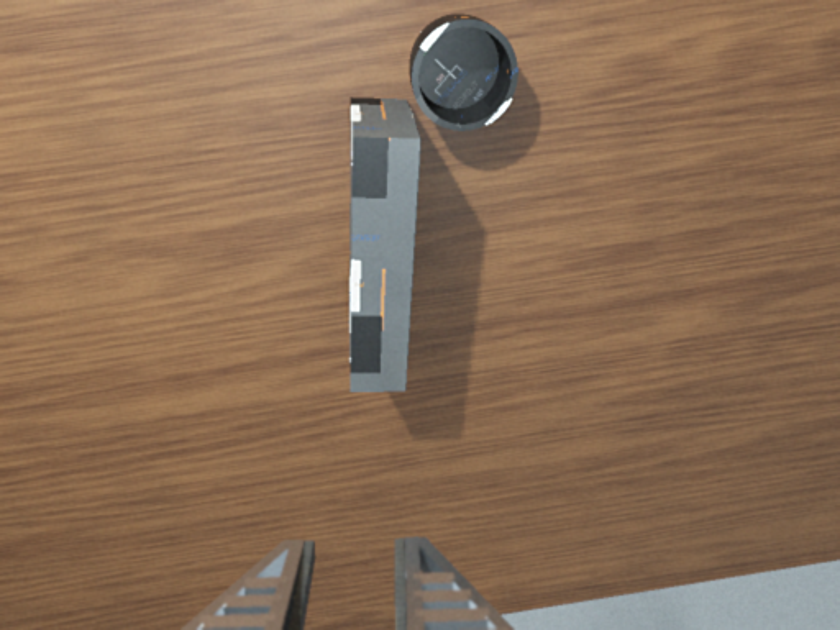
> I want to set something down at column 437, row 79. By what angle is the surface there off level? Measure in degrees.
0°
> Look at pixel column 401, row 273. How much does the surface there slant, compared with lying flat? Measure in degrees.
0°
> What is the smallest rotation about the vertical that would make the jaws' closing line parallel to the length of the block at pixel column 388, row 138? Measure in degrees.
87°
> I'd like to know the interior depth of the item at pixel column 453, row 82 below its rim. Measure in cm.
2.6 cm
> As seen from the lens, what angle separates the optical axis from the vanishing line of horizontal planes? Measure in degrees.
58°
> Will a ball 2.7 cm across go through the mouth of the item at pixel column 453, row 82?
Yep
